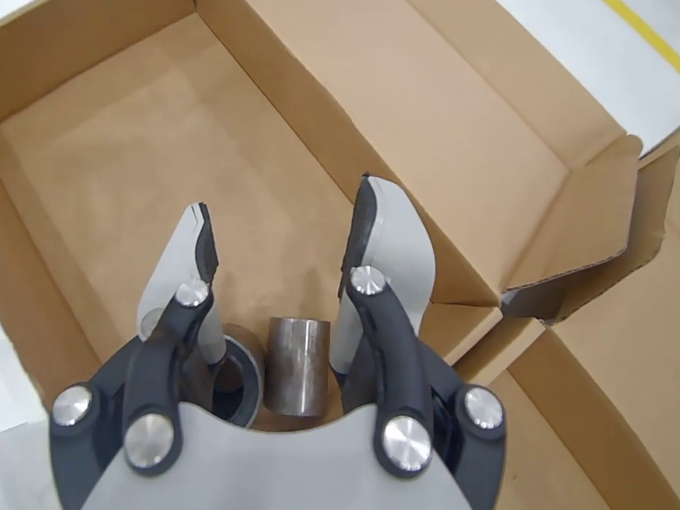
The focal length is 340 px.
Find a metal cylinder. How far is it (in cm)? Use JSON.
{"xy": [296, 344], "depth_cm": 17.5}
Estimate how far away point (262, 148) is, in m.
0.26
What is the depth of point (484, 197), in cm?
20.5
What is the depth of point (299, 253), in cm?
24.0
